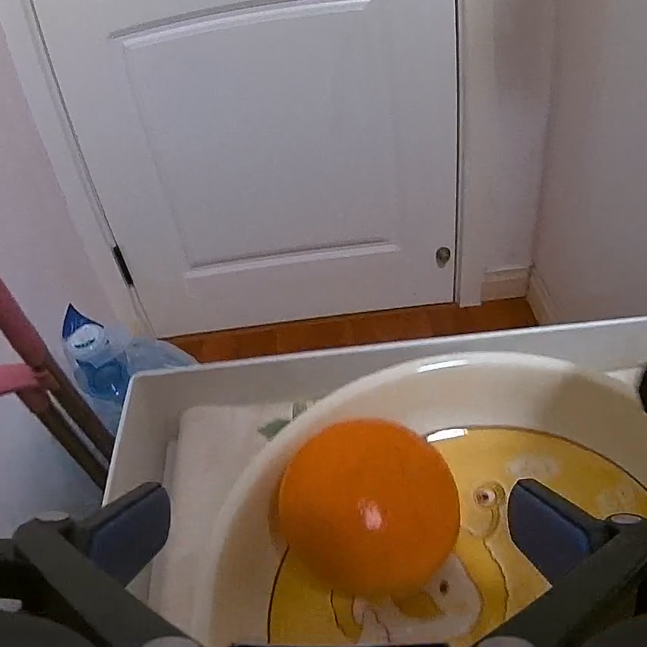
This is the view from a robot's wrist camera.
1. Does a 10 centimeters opening suffice to grasp the orange across its width?
yes
2. Tell me the distance between the orange located at (368, 505) and the white worktop located at (163, 382). (in cm) Round it.
11 centimeters
3. Which is nearest the camera out of the orange and the white worktop?
the orange
